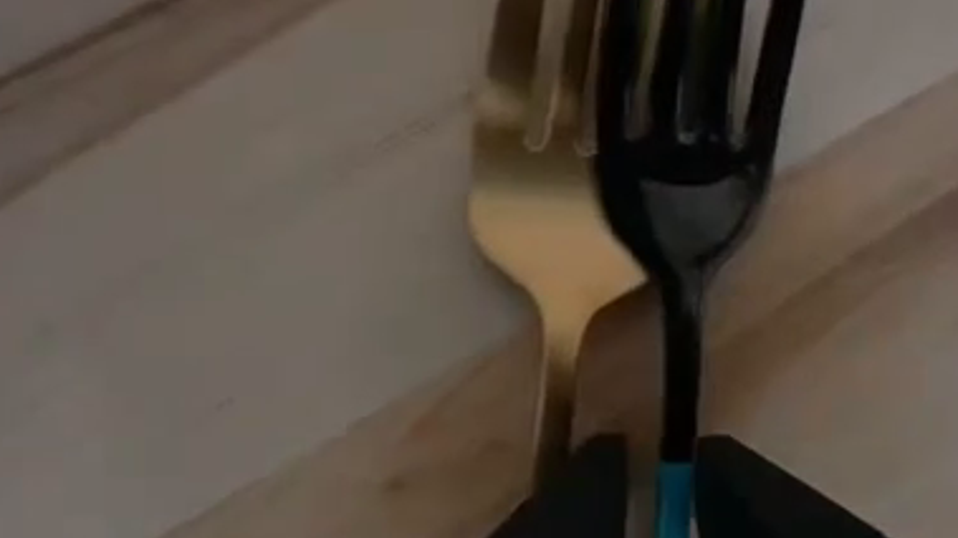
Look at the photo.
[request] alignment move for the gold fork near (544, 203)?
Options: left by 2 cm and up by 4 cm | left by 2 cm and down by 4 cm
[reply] left by 2 cm and up by 4 cm
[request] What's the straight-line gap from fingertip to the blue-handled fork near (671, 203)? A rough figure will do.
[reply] 4 cm
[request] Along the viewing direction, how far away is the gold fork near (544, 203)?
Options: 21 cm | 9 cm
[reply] 9 cm
